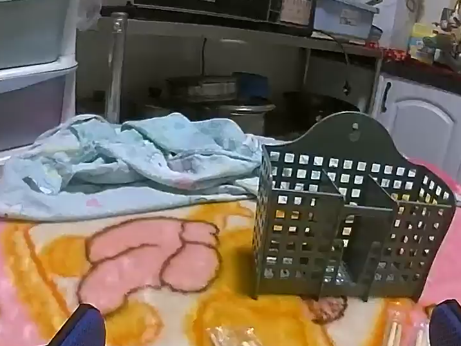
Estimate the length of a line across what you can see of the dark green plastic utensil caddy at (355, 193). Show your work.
Physical size: about 17.6 cm
Opposite edges: (349, 296), (361, 113)
Size in the image = sqrt((361 - 349)^2 + (296 - 113)^2) = 183 px
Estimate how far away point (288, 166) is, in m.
0.380
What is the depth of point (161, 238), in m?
0.416
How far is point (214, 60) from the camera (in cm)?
135.9
